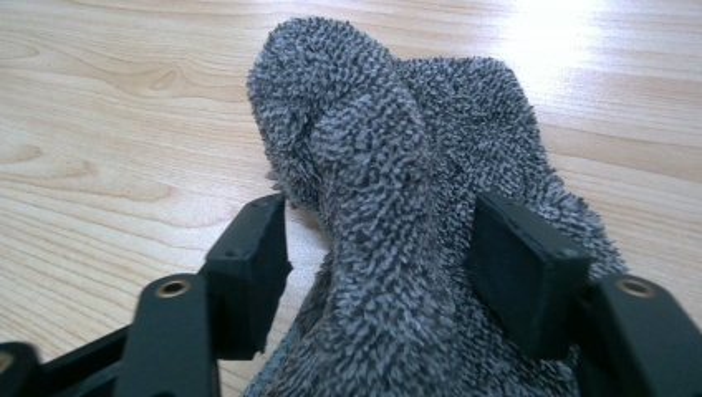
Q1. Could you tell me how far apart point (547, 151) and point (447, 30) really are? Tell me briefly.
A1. Point (547, 151) and point (447, 30) are 8.0 centimeters apart.

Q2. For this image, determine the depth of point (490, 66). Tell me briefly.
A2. Point (490, 66) appears at a camera distance of 12.1 centimeters.

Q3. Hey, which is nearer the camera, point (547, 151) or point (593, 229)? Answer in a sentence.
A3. The nearer to the camera, of point (547, 151) and point (593, 229), is point (593, 229).

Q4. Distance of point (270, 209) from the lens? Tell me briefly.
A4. The camera's distance to point (270, 209) comes out to 8.7 centimeters.

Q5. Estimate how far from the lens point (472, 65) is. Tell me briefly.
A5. Along the camera's viewing axis, point (472, 65) is 12.0 centimeters out.

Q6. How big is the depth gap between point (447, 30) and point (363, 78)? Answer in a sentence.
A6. Point (447, 30) sits deeper in the scene than point (363, 78), by 9.3 centimeters.

